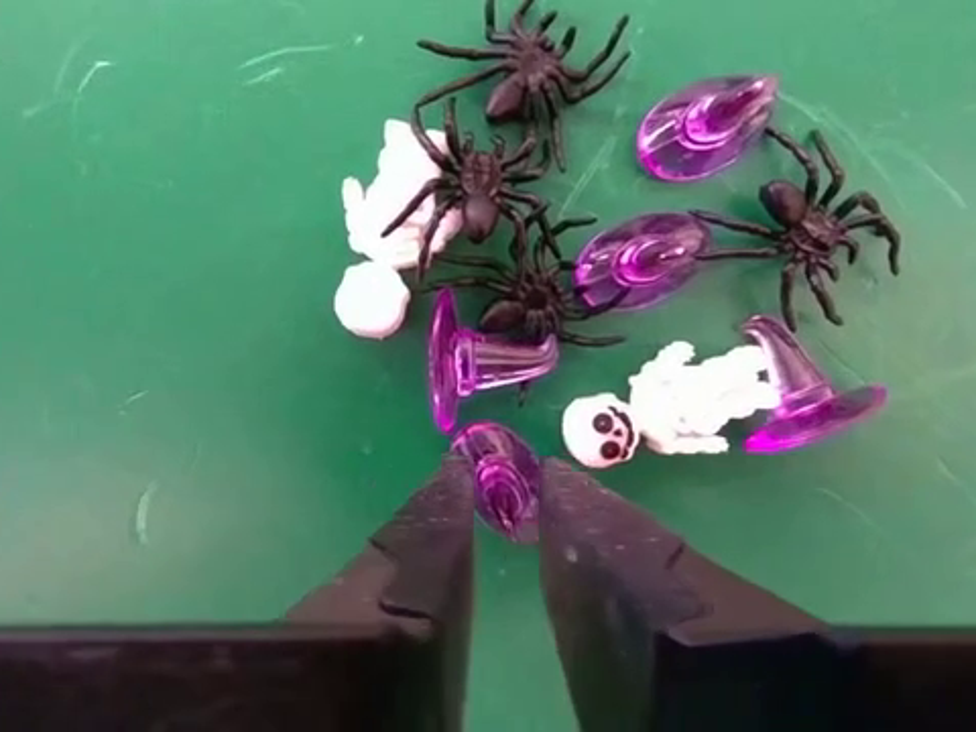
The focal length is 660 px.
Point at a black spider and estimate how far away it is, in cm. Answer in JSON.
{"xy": [818, 230], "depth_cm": 11.0}
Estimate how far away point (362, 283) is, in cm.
10.8
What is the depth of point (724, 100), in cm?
11.0
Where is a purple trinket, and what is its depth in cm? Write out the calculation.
Pixel: (706, 123)
Edge pixels: (639, 160), (776, 92)
Apparent size = sqrt((776 - 639)^2 + (160 - 92)^2) = 153 px
Real size ≈ 2.5 cm
Distance from the camera = focal length * real size / apparent size = 660 * 2.5 / 153 = 10.8 cm
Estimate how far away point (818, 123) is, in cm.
11.3
